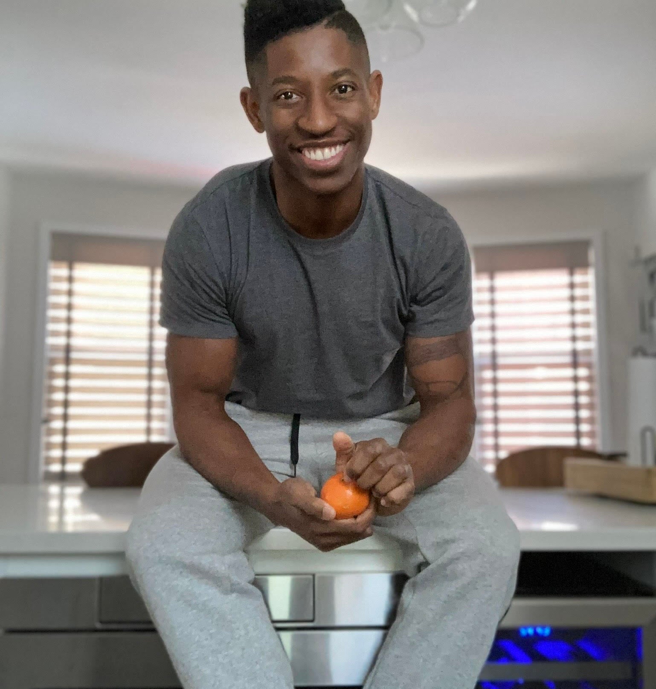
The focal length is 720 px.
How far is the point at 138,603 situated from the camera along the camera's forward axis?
3.25ft

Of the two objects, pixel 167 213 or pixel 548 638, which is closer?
pixel 548 638

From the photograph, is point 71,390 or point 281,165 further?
point 71,390

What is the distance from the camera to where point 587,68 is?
283 centimetres

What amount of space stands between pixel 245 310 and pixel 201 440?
0.57ft

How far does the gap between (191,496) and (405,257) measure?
396 millimetres

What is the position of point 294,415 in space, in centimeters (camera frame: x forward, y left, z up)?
(98, 5, -10)

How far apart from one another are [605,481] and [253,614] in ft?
2.85

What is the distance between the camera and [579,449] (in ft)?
7.56

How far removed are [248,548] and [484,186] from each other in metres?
3.72

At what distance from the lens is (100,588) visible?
3.22 ft

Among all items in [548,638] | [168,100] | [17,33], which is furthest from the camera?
[168,100]

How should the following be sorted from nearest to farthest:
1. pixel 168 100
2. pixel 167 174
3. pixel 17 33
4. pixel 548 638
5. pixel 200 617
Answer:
1. pixel 200 617
2. pixel 548 638
3. pixel 17 33
4. pixel 168 100
5. pixel 167 174

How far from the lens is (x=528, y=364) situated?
4.37m

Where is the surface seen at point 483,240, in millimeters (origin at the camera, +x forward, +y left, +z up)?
(4402, -951, 635)

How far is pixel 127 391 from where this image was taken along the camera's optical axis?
4.20m

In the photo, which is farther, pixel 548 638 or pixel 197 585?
pixel 548 638

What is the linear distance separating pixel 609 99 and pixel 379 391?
8.65ft

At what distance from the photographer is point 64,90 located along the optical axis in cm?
300

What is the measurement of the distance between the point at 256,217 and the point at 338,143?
176 millimetres

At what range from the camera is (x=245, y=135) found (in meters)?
3.47

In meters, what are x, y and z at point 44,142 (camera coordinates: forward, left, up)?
(3.57, 1.40, 1.00)

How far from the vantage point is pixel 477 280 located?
14.7 ft
